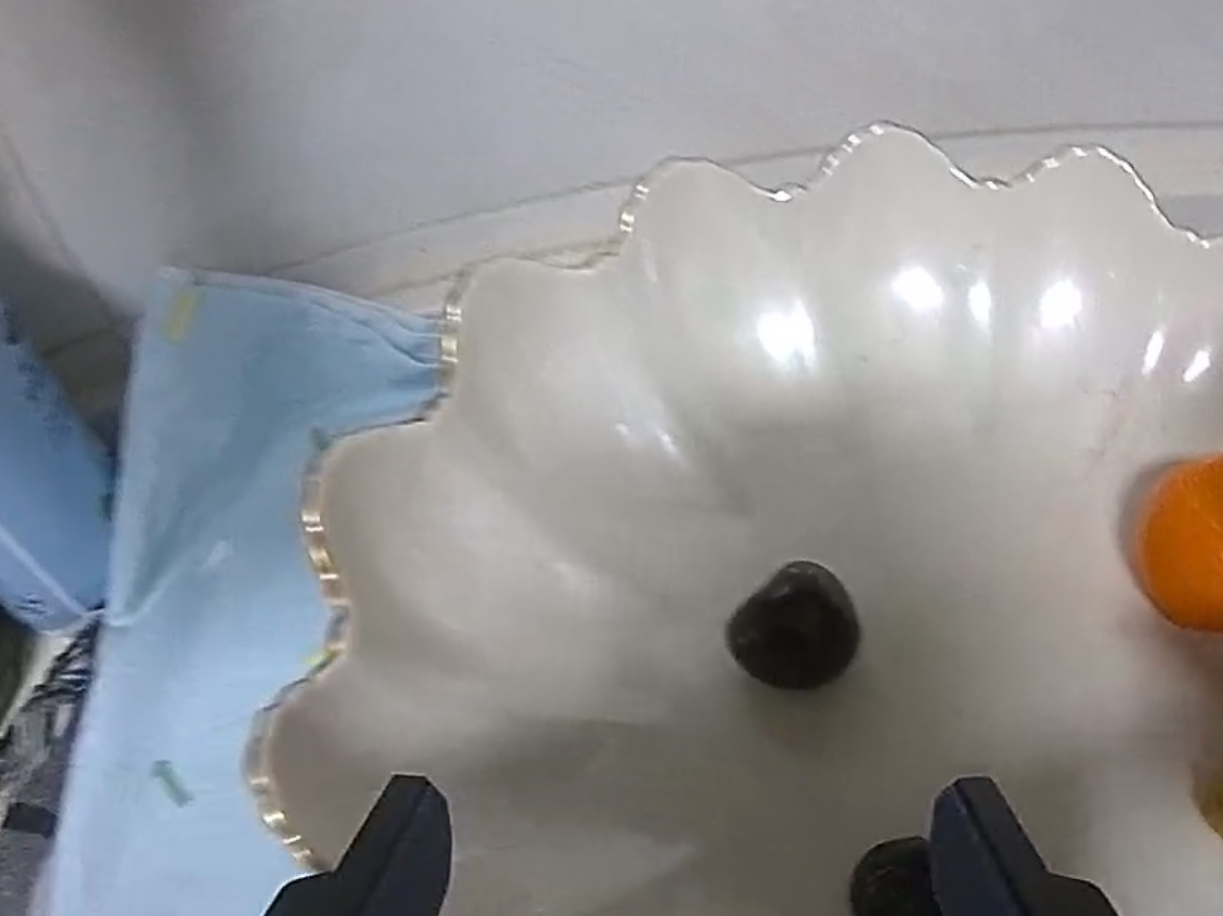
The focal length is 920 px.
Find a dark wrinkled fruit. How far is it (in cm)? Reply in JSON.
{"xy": [795, 629], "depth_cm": 19.5}
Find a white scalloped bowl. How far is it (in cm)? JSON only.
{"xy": [927, 381], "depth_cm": 24.6}
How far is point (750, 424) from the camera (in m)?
0.24
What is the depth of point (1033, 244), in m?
0.23
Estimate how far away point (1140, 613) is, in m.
0.21
